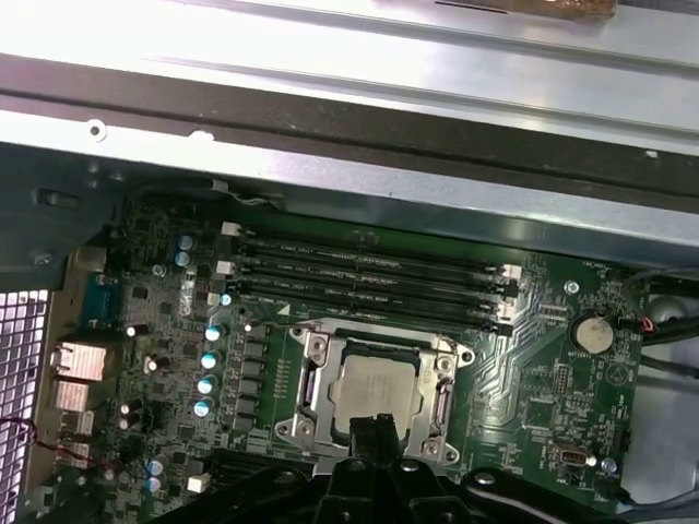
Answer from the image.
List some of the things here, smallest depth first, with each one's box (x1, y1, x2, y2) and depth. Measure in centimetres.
red wire: [0, 417, 117, 468], 20.4 cm
cylindrical capacitor: [147, 356, 170, 372], 22.9 cm
cylindrical capacitor: [118, 413, 141, 430], 23.1 cm
cylindrical capacitor: [197, 374, 216, 395], 23.2 cm
cylindrical capacitor: [146, 454, 169, 476], 23.2 cm
cylindrical capacitor: [204, 324, 228, 342], 23.2 cm
cylindrical capacitor: [201, 352, 221, 370], 23.2 cm
cylindrical capacitor: [193, 397, 214, 418], 23.2 cm
cylindrical capacitor: [145, 477, 163, 493], 23.2 cm
cylindrical capacitor: [174, 251, 191, 267], 23.2 cm
cylindrical capacitor: [177, 235, 194, 251], 23.3 cm
cylindrical capacitor: [126, 324, 150, 337], 23.4 cm
cylindrical capacitor: [119, 398, 143, 416], 23.5 cm
green motherboard: [82, 199, 642, 523], 23.7 cm
black RAM slot: [241, 239, 476, 284], 23.8 cm
black RAM slot: [241, 274, 497, 314], 23.8 cm
black RAM slot: [241, 255, 507, 295], 23.8 cm
black cable: [640, 355, 699, 380], 25.4 cm

